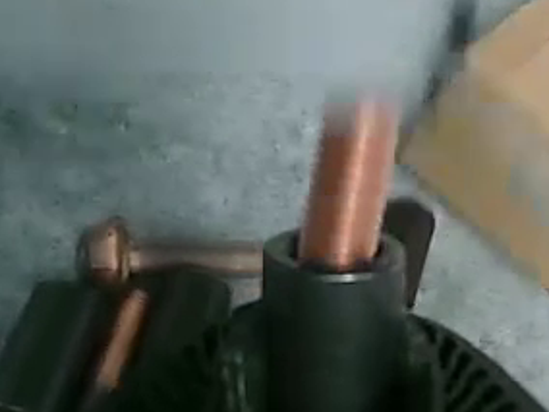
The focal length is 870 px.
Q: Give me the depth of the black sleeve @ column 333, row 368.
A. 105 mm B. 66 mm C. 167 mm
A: A
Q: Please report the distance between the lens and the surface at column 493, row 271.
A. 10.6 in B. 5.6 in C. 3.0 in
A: A
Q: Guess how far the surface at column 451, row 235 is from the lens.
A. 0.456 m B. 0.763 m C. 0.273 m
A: C
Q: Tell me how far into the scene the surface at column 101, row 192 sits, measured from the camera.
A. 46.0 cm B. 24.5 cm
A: B
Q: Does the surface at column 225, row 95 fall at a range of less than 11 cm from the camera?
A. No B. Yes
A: A
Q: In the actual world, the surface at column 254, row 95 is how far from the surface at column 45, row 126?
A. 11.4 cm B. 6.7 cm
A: B
